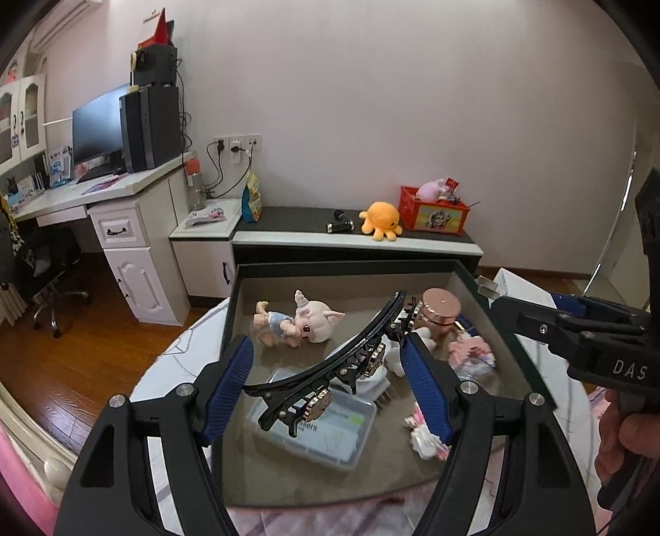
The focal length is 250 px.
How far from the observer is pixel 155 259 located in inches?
34.82

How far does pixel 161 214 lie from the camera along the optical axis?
892 mm

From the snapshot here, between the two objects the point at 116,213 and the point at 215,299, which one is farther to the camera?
the point at 215,299

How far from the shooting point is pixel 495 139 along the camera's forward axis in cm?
107.8

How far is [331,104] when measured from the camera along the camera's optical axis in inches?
40.15

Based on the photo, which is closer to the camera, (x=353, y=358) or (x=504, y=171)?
(x=353, y=358)

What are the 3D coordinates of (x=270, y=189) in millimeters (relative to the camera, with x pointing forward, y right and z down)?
(1262, -280, -426)

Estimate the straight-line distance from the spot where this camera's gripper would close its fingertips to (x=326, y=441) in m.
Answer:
0.087

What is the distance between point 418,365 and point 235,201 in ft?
4.300

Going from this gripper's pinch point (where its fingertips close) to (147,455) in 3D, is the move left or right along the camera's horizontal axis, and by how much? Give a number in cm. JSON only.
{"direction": "left", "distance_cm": 5.8}

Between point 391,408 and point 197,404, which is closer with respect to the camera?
point 197,404

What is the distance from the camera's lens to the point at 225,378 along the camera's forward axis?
3.26 inches

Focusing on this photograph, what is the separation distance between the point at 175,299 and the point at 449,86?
5.724ft

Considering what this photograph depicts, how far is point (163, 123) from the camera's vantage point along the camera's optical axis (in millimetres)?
811

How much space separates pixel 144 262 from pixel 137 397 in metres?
0.889

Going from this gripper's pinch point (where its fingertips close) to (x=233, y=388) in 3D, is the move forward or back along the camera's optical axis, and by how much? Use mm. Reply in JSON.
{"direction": "back", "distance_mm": 43}

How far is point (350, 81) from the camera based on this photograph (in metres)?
0.947

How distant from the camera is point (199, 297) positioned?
1.196 m

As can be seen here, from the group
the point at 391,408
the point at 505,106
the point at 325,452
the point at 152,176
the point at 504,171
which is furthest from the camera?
the point at 504,171

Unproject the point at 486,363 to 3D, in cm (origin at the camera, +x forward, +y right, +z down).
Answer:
(21.1, 16.8, 9.6)

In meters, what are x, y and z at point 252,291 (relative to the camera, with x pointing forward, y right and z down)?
(0.281, -0.082, 0.023)

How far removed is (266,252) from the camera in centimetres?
105.6

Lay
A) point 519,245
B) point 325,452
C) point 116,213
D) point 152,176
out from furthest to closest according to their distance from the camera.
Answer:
point 519,245 > point 152,176 > point 116,213 > point 325,452

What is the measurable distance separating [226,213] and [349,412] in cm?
113.3

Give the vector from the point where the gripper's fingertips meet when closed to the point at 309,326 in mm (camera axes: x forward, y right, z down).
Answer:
(97, -13, 16)

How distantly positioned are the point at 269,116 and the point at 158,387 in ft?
3.976
